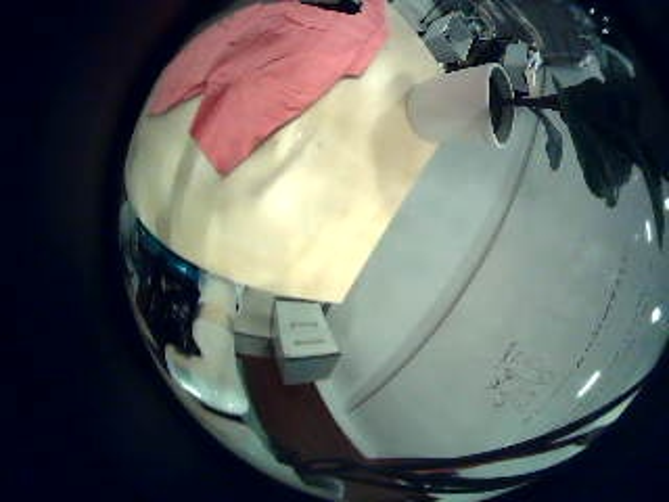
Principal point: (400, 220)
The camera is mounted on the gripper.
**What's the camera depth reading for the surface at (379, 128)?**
32.5 centimetres

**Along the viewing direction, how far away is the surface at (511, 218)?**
63.7 centimetres

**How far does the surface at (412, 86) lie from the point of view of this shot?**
32.3 centimetres

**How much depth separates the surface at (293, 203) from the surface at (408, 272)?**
58.2 centimetres

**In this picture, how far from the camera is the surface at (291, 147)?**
23.4 centimetres

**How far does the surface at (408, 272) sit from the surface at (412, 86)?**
82.9 centimetres

